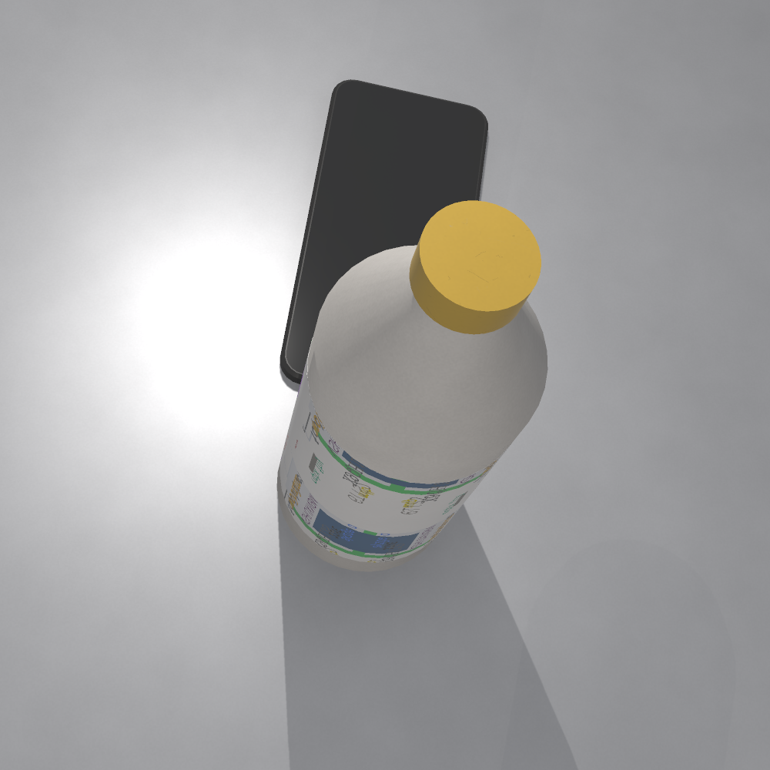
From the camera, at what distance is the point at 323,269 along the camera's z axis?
0.470 m

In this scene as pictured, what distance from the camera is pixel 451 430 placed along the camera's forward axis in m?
0.309

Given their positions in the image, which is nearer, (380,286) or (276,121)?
(380,286)

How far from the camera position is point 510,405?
313mm

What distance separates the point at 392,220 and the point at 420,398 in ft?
0.642

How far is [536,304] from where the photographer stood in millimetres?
490

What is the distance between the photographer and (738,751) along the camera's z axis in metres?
0.432

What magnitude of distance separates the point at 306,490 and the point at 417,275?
5.08 inches

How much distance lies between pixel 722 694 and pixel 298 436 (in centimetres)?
19.8

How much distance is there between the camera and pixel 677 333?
1.627 feet

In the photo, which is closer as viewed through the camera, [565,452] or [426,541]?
[426,541]

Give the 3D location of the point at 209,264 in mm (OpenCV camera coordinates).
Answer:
(-72, -49, 471)

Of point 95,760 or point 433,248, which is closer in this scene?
point 433,248

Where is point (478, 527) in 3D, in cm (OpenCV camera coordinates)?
(3.6, 5.5, 44.8)

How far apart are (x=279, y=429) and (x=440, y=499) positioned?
0.115 m

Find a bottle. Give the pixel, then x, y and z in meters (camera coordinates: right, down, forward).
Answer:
(413, 388), at (0.008, 0.001, 0.301)

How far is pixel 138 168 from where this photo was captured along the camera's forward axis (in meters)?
0.482

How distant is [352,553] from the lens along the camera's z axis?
1.349 feet
